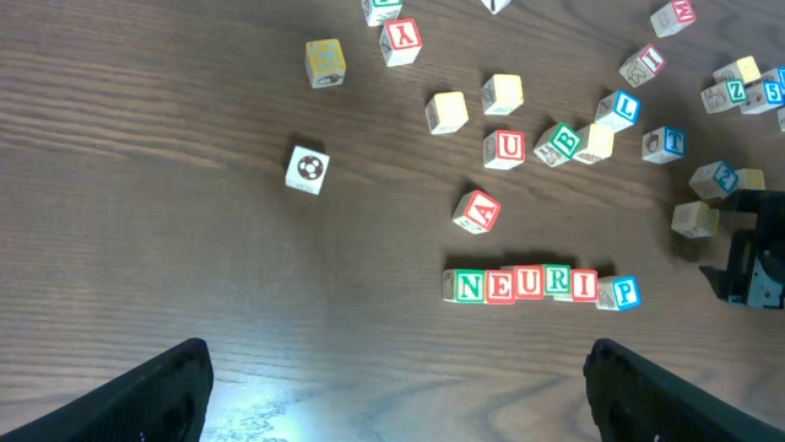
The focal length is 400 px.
**Is the width of the yellow-faced cube at (x=445, y=109) smaller than 55 millimeters? Reply YES or NO.**
YES

**Which way across the photo must the patterned cube at (x=664, y=149) be dragged so that it reaches the yellow-faced cube at (x=445, y=109)? Answer right or left.**
left

**Quick one: the red-faced cube at (x=505, y=141) narrower than 27 millimeters? Reply YES or NO.**
NO

**The patterned cube at (x=664, y=149) doesn't move. Which way, right or left, does the red-faced cube at (x=505, y=141) need to travel in the image to reach it?**
right

